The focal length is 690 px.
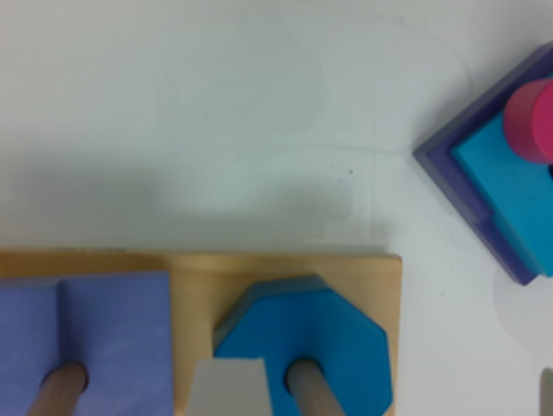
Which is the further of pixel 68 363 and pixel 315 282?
pixel 315 282

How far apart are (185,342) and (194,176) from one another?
0.074 metres

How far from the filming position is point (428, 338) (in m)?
0.332

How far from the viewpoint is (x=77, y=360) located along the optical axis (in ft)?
0.873

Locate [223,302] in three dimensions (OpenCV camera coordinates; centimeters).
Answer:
(-2.3, 4.2, 30.3)

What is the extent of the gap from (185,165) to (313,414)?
0.424ft

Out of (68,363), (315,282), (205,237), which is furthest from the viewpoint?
(205,237)

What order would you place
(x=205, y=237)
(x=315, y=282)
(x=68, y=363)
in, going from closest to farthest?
1. (x=68, y=363)
2. (x=315, y=282)
3. (x=205, y=237)

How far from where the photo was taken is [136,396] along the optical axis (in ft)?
0.889

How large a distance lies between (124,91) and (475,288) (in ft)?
0.615

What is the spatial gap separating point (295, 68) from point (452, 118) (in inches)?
3.02

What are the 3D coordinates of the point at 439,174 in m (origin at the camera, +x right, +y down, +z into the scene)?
(0.072, -0.015, 0.310)

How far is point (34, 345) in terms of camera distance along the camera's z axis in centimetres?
25.7

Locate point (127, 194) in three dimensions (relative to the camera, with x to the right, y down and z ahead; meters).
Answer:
(-0.068, -0.006, 0.310)

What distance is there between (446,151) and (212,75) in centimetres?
10.9

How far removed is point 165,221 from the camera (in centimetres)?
31.3

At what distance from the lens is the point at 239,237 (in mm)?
317

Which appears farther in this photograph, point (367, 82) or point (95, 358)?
point (367, 82)

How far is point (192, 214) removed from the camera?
0.314m

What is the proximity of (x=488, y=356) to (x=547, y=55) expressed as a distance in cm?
14.2

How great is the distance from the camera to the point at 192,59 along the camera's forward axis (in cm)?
30.7

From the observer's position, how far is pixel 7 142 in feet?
0.990
